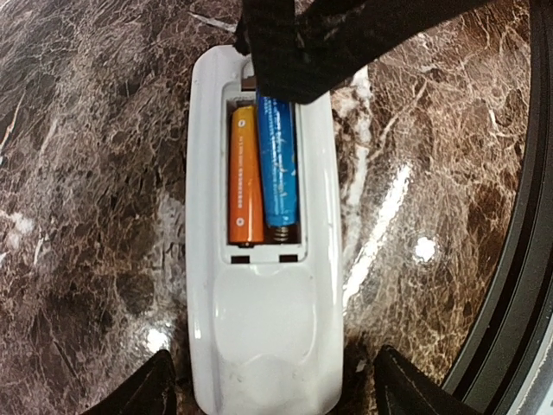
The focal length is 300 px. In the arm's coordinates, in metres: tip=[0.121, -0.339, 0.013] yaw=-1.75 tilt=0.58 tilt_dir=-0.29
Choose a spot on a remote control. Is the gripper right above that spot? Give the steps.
Remote control: at (259, 328)
Going straight down, the gripper lands at: (276, 365)
Offset right in the picture ≈ -0.005 m
Offset up in the picture ≈ 0.017 m
Picture right, in the arm's axes = (cos(yaw), sin(yaw)) = (cos(-1.75), sin(-1.75)) = (-0.178, -0.984)
Picture up, in the arm's axes = (-sin(yaw), cos(yaw)) = (0.984, -0.178)
Move = offset right × picture right + offset up × picture up = -0.005 × (-0.178, -0.984) + 0.017 × (0.984, -0.178) = (0.018, 0.002) m
Target = tip + move = (0.121, -0.339) + (0.018, 0.002) = (0.139, -0.337) m
Length of the move = √(0.018² + 0.002²) = 0.018 m
Lined up (within 0.02 m)? 0.018 < 0.02, so yes
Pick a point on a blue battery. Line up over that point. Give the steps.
Blue battery: at (278, 164)
Going straight down, the gripper lands at: (276, 365)
Offset right in the picture ≈ 0.001 m
Offset up in the picture ≈ 0.064 m
Picture right, in the arm's axes = (cos(yaw), sin(yaw)) = (cos(-1.75), sin(-1.75)) = (-0.178, -0.984)
Picture up, in the arm's axes = (-sin(yaw), cos(yaw)) = (0.984, -0.178)
Move = offset right × picture right + offset up × picture up = 0.001 × (-0.178, -0.984) + 0.064 × (0.984, -0.178) = (0.063, -0.012) m
Target = tip + move = (0.121, -0.339) + (0.063, -0.012) = (0.184, -0.351) m
Length of the move = √(0.063² + (-0.012)²) = 0.064 m
Lined up before the move (within 0.02 m)? 0.064 ≥ 0.02, so no
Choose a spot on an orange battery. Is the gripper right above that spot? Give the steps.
Orange battery: at (244, 177)
Going straight down, the gripper lands at: (276, 365)
Offset right in the picture ≈ -0.009 m
Offset up in the picture ≈ 0.061 m
Picture right, in the arm's axes = (cos(yaw), sin(yaw)) = (cos(-1.75), sin(-1.75)) = (-0.178, -0.984)
Picture up, in the arm's axes = (-sin(yaw), cos(yaw)) = (0.984, -0.178)
Move = offset right × picture right + offset up × picture up = -0.009 × (-0.178, -0.984) + 0.061 × (0.984, -0.178) = (0.062, -0.002) m
Target = tip + move = (0.121, -0.339) + (0.062, -0.002) = (0.183, -0.341) m
Length of the move = √(0.062² + (-0.002)²) = 0.062 m
Lined up (within 0.02 m)? 0.062 ≥ 0.02, so no
